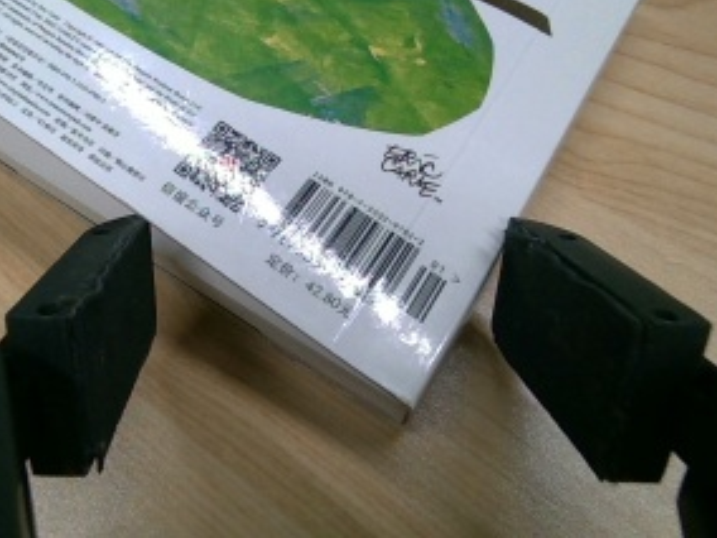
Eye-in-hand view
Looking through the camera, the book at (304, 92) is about 11 centimetres away.
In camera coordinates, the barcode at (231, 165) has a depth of 10 centimetres.
